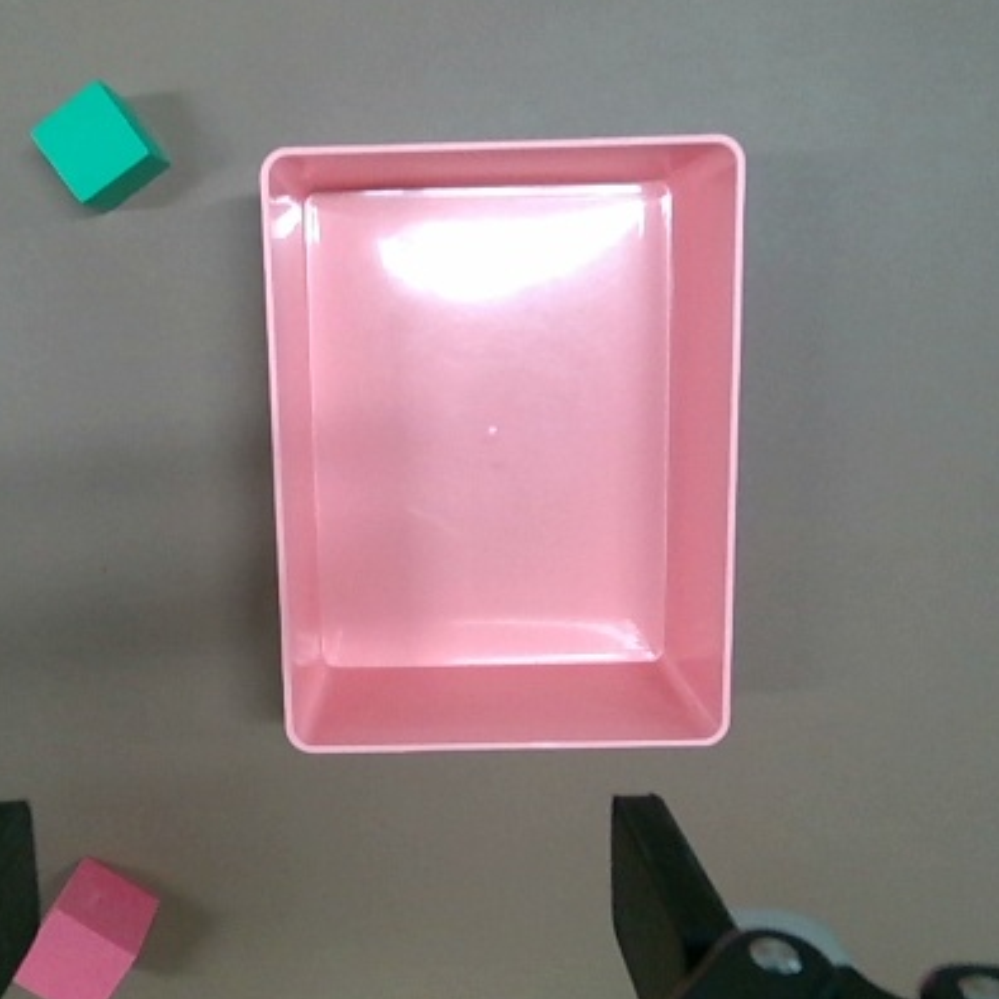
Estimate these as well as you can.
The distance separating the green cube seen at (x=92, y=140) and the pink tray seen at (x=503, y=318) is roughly 25.7 cm.
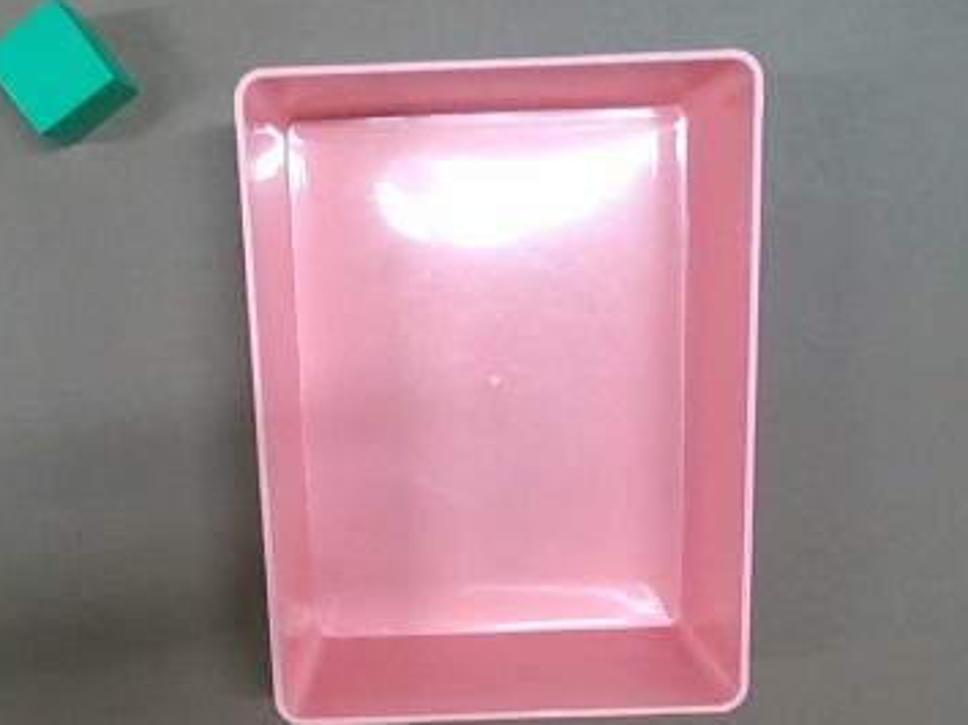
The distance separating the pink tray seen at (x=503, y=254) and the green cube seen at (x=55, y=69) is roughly 25.2 cm.
